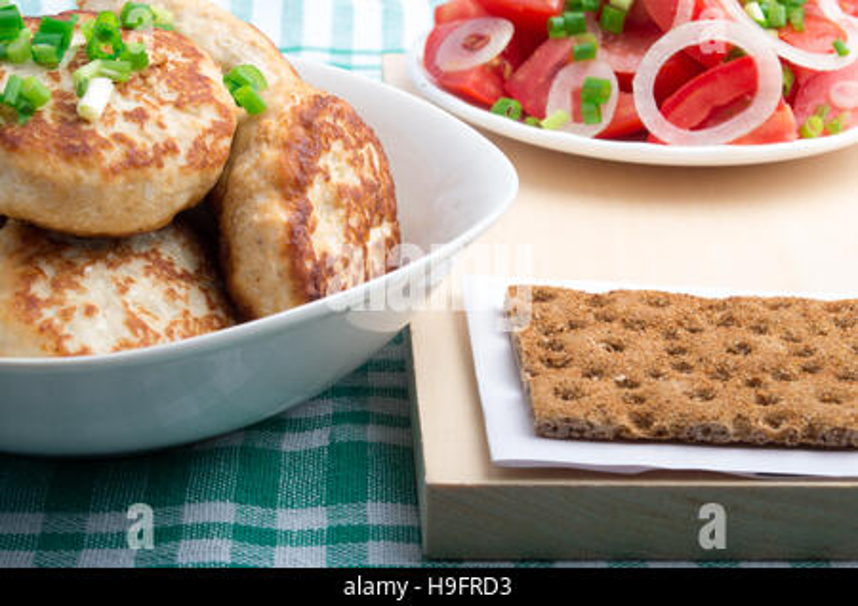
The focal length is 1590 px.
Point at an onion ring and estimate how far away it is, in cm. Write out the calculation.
Pixel: (693, 39)
Opposite edges: (635, 98), (780, 67)
Span in pixels = sqrt((780 - 635)^2 + (98 - 67)^2) = 148 px
Real span: about 5.3 cm
Depth = focal length * real span / span in pixels = 1590 * 5.3 / 148 = 56.9 cm
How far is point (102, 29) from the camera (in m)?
0.422
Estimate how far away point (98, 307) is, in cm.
40.4
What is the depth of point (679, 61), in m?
0.581
